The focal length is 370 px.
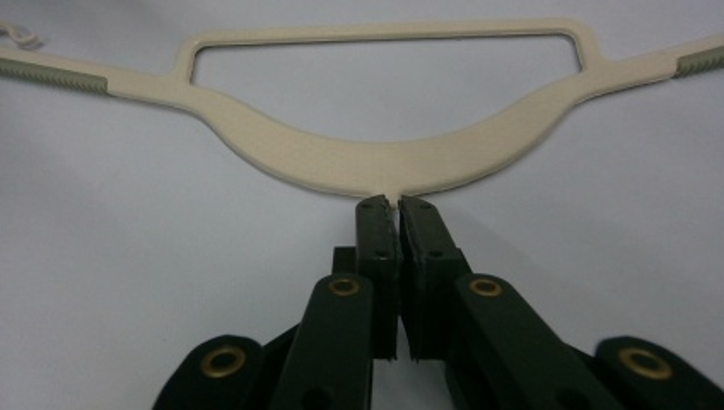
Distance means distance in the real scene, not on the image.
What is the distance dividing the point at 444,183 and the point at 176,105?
96mm

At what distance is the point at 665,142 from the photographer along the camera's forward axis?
11.7cm

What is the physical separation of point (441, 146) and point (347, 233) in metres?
0.044

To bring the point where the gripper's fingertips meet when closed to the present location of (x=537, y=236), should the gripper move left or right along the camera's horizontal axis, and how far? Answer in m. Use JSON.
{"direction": "right", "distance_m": 0.042}

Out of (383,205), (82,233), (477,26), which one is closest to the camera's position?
(383,205)

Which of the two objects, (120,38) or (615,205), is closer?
(615,205)

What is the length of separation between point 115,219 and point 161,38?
0.250ft

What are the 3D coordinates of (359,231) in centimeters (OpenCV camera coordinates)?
(0.0, 0.6, 8.1)

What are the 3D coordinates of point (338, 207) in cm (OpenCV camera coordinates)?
(-0.6, 0.1, 10.6)

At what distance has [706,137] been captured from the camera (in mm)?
117

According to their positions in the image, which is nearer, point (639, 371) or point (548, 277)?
point (639, 371)

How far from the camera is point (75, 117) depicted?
13.3 centimetres

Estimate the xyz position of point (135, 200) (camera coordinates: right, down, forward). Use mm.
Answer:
(-73, -1, 119)

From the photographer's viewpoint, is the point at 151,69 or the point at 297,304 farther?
the point at 151,69

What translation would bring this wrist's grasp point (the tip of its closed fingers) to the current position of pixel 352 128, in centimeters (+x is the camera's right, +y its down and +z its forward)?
(-1.2, -3.2, 1.3)

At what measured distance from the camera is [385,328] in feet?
0.237

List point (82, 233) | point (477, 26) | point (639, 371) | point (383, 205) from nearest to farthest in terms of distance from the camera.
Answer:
point (639, 371) < point (383, 205) < point (82, 233) < point (477, 26)

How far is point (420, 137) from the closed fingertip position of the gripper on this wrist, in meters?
0.032

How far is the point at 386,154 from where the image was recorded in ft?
0.338

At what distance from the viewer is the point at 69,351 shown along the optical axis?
0.102 meters

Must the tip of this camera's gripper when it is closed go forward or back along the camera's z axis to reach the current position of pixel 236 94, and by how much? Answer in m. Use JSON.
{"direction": "forward", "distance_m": 0.021}

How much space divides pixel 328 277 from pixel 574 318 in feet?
0.235

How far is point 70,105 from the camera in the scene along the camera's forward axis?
135 mm

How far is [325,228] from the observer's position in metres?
0.110

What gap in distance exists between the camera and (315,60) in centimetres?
13.8

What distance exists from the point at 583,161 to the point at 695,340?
0.183 ft

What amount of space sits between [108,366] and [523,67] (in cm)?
16.0
